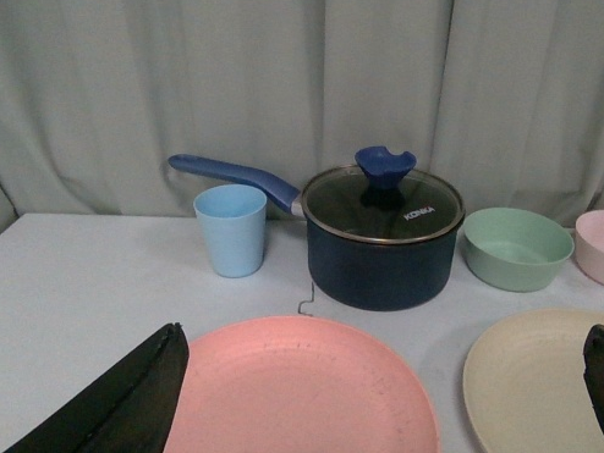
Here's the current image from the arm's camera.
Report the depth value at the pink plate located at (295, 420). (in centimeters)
Maybe 38.4cm.
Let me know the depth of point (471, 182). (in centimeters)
Approximately 59.0cm.
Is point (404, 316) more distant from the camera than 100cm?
no
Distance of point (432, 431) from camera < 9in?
no
